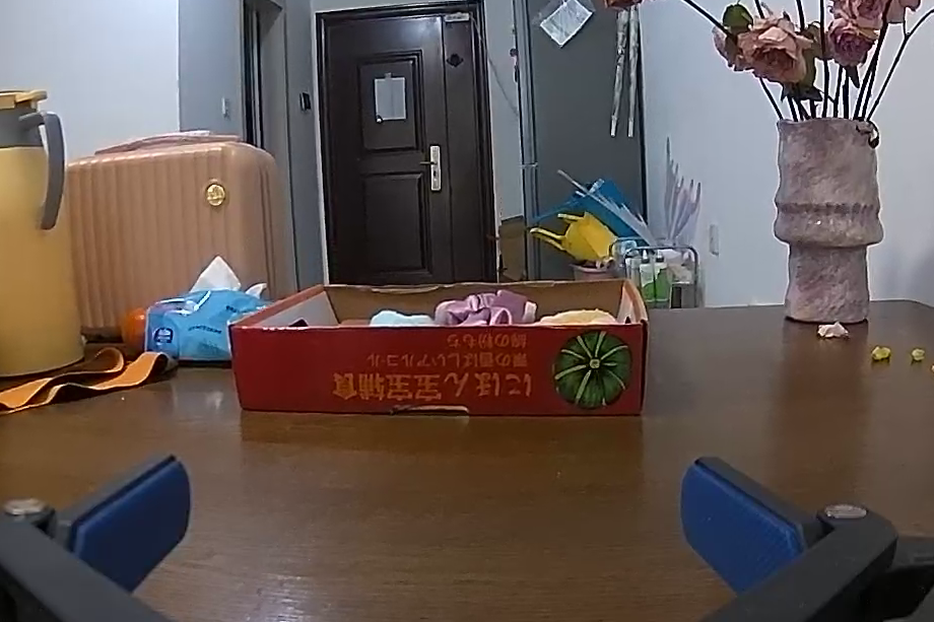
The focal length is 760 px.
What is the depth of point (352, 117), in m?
5.141
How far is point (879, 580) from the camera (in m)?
0.076
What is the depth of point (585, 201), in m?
3.035
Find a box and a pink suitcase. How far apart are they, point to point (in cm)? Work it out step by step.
Box: at (297, 360), depth ≈ 58.4 cm
Pink suitcase: at (151, 209), depth ≈ 87.0 cm
Offset across the image ≈ 28.2 cm
Depth offset = 87.0 - 58.4 = 28.6 cm
Straight-line distance = sqrt(offset across the image^2 + depth offset^2) = sqrt(28.2^2 + 28.6^2) = 40.2 cm
